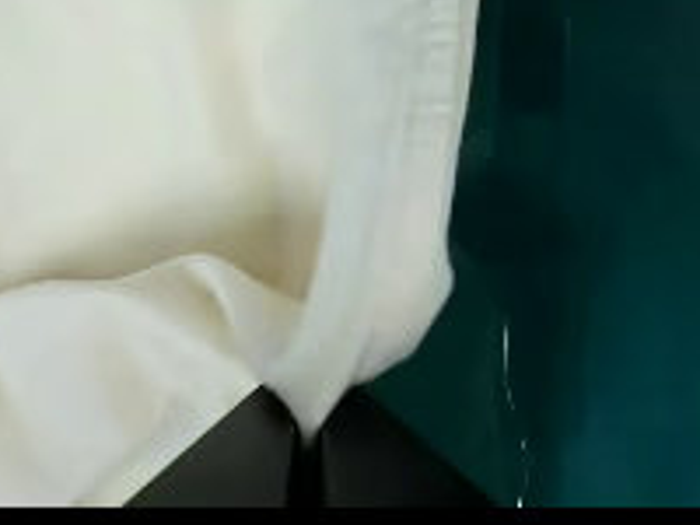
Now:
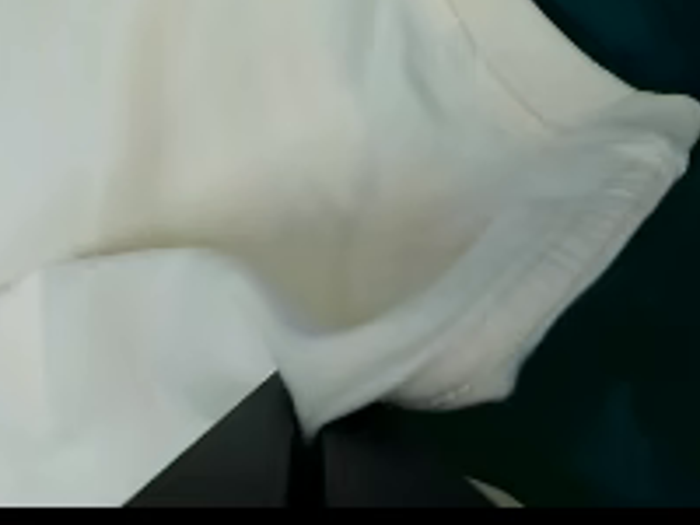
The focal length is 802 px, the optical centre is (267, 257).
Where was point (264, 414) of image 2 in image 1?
on the gripper
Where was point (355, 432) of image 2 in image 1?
on the gripper
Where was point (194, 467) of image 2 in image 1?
on the gripper
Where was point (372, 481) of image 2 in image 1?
on the gripper
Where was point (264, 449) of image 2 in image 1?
on the gripper
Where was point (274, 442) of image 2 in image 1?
on the gripper
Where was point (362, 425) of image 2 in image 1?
on the gripper
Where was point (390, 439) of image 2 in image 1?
on the gripper
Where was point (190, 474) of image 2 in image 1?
on the gripper
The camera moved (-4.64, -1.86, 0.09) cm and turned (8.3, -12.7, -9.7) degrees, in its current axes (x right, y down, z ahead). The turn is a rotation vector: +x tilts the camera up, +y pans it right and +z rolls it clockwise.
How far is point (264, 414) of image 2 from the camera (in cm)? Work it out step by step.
In image 1: it moves with the camera, so can't triangulate
Depth by eye ≈ 13.5 cm
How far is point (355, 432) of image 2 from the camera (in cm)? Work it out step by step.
In image 1: it moves with the camera, so can't triangulate
Depth by eye ≈ 12.8 cm
